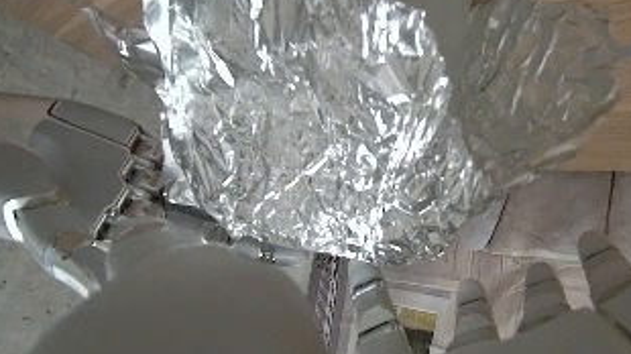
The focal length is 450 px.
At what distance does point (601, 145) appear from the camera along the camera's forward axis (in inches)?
19.92

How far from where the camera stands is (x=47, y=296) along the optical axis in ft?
2.732

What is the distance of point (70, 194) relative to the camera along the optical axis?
0.289 m

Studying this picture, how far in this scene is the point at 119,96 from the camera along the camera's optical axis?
2.978 feet

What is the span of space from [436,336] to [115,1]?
0.619 meters

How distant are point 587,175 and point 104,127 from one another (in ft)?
1.941

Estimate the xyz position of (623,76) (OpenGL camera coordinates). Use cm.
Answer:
(27.6, 8.4, -37.3)

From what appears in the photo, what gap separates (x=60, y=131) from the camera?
1.029 ft

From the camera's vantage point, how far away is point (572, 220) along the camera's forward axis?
0.593 meters

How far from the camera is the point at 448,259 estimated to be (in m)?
0.755

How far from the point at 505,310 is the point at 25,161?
0.595 meters

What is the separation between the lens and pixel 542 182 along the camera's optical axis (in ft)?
2.152

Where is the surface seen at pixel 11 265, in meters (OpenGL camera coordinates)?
(-0.464, -0.135, -0.808)

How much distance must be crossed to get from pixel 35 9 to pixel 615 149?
31.43 inches
